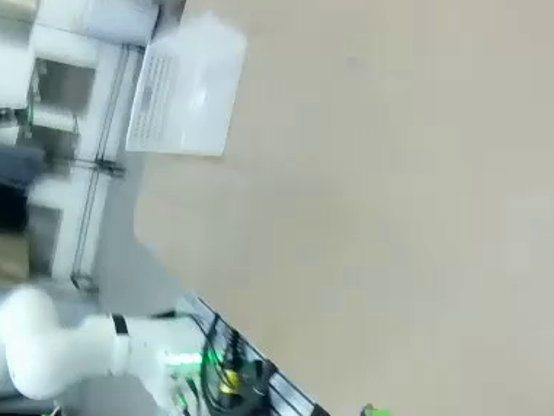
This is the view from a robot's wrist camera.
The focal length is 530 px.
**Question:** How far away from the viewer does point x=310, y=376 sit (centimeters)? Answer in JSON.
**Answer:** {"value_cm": 53.6}

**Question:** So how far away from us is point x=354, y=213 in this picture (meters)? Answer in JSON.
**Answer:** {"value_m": 0.527}

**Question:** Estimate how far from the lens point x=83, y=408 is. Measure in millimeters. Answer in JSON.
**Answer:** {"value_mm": 4026}

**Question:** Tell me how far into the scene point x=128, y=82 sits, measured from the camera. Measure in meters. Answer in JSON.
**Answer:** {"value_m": 3.921}

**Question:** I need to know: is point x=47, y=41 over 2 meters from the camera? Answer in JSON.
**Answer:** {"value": true}

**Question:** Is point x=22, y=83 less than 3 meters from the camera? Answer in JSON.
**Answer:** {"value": false}

